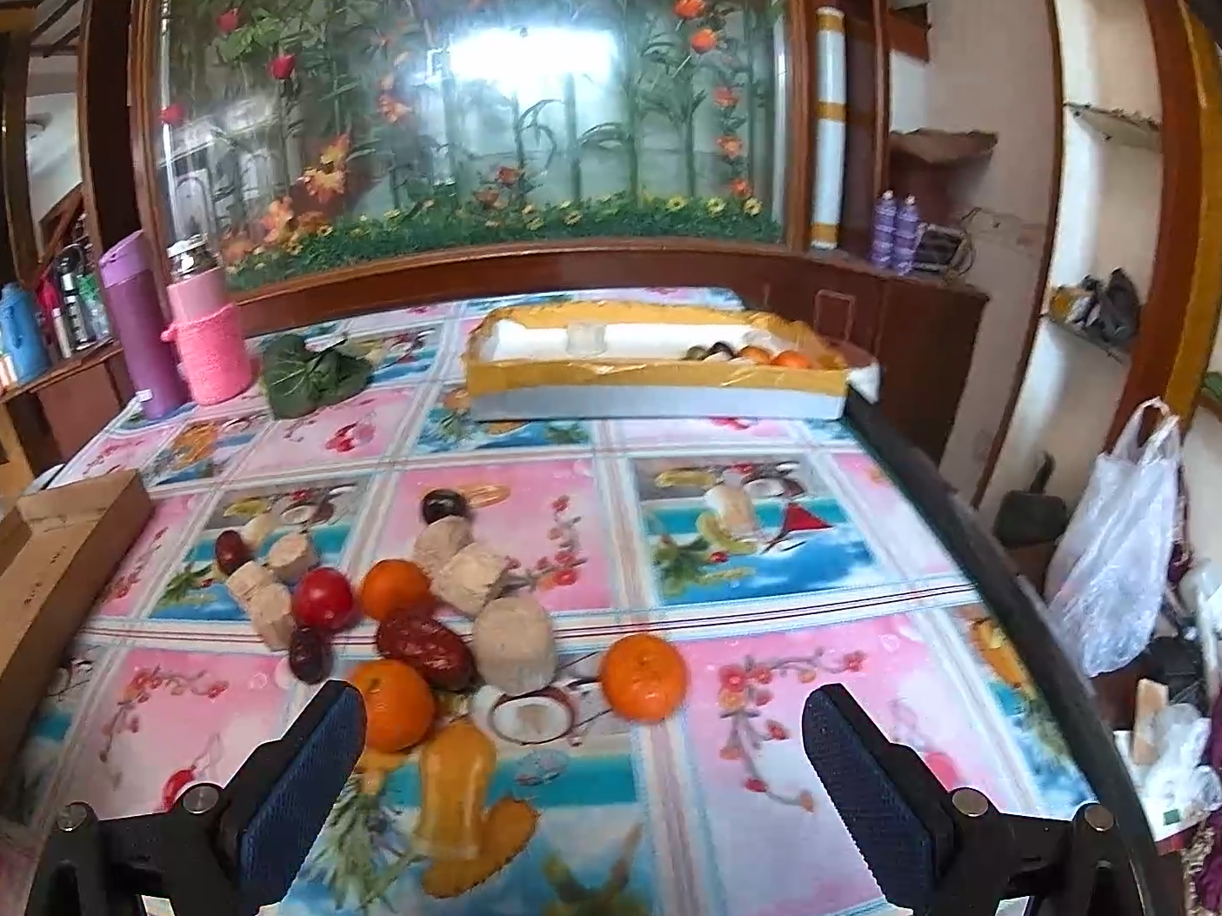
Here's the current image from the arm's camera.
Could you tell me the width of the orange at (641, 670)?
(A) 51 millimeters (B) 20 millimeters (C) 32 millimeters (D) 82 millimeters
C
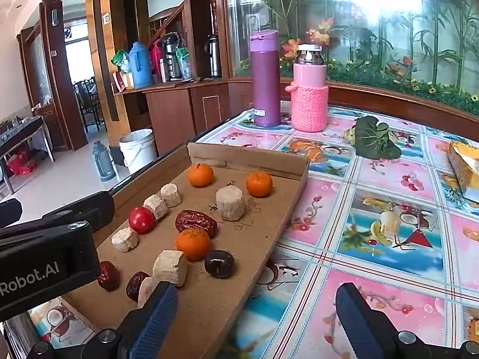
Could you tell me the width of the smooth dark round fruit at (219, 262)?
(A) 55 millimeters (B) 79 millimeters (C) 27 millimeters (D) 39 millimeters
C
